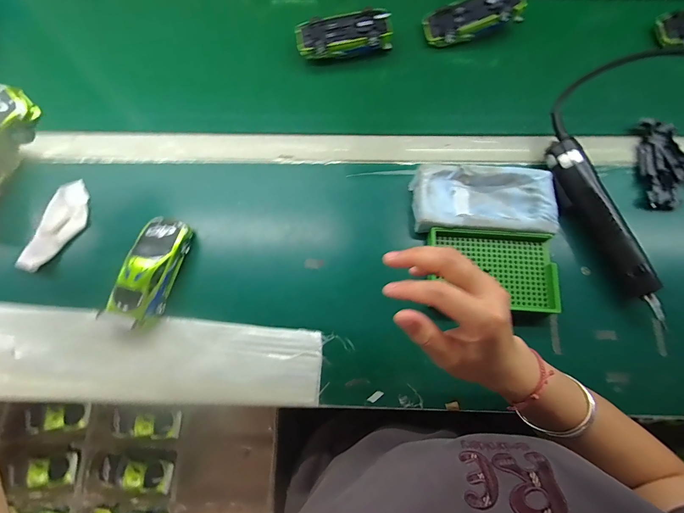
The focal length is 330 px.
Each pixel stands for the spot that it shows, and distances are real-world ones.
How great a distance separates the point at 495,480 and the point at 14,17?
42.83 inches

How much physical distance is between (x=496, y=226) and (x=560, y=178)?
4.20 inches

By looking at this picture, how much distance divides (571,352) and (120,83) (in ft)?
3.501

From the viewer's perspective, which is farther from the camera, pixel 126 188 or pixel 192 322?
pixel 126 188

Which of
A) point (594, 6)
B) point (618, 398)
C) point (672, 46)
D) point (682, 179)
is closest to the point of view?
point (618, 398)

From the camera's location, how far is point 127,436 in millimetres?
539

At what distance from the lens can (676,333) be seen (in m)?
0.352

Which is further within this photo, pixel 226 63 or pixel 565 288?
pixel 226 63

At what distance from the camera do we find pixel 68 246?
1.351ft

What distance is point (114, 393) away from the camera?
365mm

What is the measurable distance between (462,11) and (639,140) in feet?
0.981

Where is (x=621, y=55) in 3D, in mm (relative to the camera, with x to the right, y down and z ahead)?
(503, -362, 589)

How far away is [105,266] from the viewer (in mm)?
432

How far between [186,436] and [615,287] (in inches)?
25.16

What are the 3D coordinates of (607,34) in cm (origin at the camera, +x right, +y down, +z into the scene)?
(50.4, -42.0, 62.0)

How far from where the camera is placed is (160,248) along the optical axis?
0.378m

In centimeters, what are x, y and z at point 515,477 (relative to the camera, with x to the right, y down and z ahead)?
(12.1, 15.4, 22.7)

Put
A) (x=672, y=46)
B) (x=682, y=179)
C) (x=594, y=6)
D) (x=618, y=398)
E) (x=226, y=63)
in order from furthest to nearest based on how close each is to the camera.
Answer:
1. (x=226, y=63)
2. (x=594, y=6)
3. (x=672, y=46)
4. (x=682, y=179)
5. (x=618, y=398)

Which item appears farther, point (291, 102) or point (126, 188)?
point (291, 102)

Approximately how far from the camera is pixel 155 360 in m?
0.366

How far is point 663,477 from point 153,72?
112.0cm

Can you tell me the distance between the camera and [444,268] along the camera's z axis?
23.1 cm

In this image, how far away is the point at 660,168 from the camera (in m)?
0.405
